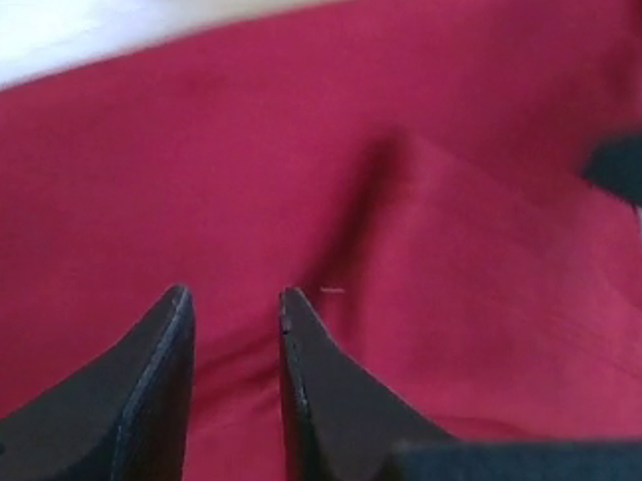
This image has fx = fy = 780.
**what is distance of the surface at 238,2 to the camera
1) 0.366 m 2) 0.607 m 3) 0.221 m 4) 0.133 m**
3) 0.221 m

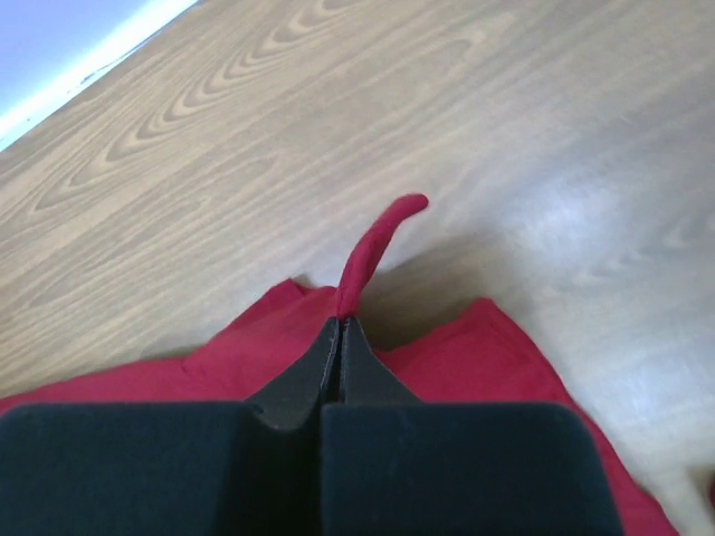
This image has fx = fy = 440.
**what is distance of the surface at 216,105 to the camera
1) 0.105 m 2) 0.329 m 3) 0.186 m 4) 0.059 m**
2) 0.329 m

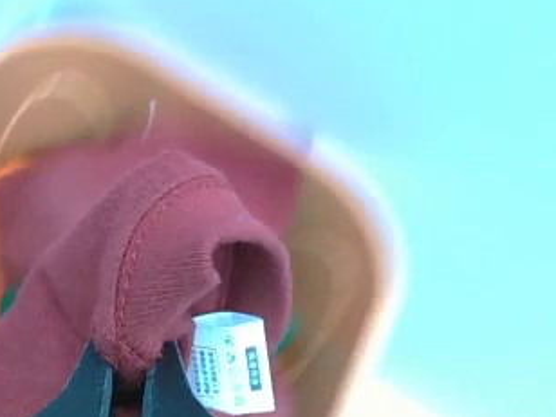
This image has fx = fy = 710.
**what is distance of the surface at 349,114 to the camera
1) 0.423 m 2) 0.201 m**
1) 0.423 m

